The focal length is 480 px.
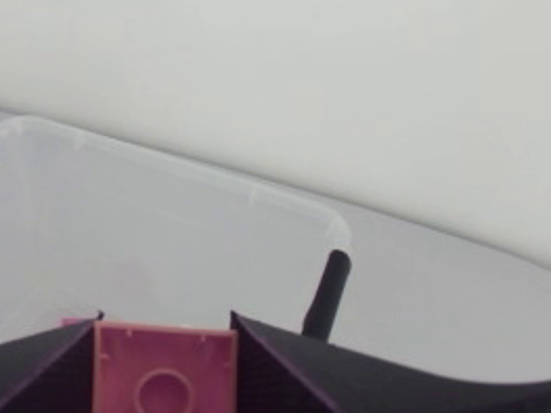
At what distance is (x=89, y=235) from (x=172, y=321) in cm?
11.0

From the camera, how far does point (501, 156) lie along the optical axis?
0.546 meters

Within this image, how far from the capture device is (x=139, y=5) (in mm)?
538

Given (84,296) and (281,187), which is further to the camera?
(281,187)

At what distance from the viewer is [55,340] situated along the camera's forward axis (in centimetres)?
7.5

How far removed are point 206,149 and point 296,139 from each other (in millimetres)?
128

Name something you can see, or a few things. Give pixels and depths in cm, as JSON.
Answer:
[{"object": "pink brick", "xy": [164, 401], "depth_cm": 9.3}]

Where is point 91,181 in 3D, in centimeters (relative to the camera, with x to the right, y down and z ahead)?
(-14.2, -2.0, 35.0)

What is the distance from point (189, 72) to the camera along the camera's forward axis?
580mm

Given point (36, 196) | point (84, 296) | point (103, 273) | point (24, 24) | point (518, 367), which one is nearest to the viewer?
point (36, 196)

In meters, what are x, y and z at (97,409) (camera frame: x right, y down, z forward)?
(-0.036, 0.044, 0.089)

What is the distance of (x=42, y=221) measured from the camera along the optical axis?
386mm

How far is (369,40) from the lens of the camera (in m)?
0.508

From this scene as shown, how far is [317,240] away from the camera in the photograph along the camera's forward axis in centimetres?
31.9

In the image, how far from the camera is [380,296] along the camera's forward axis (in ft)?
1.657

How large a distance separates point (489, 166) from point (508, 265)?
0.445ft

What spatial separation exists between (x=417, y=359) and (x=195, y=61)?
16.81 inches

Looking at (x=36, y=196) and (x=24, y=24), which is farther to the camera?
(x=24, y=24)
